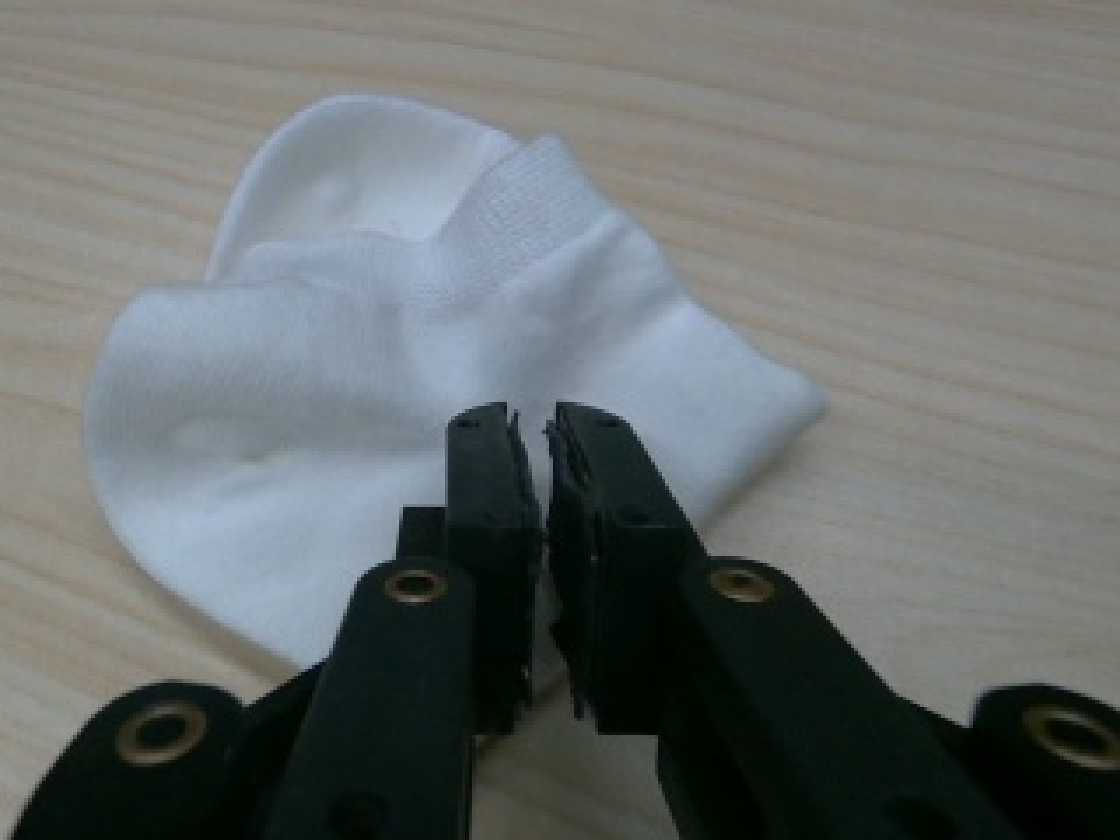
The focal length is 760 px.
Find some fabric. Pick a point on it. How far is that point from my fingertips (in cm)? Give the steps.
Where the fingertips would meet: at (524, 463), depth ≈ 11.2 cm
Fabric: at (432, 285), depth ≈ 11.4 cm
Ahead = object depth − fingertip depth = 11.4 − 11.2 = 0.2 cm
Right of the fingertips ≈ -1.4 cm
Down from the fingertips ≈ -2.7 cm
Distance = √(ahead² + right² + down²) = √(0.2² + (-1.4)² + (-2.7)²) = 3.0 cm
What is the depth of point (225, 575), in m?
0.095
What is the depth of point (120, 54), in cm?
18.5
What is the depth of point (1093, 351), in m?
0.134
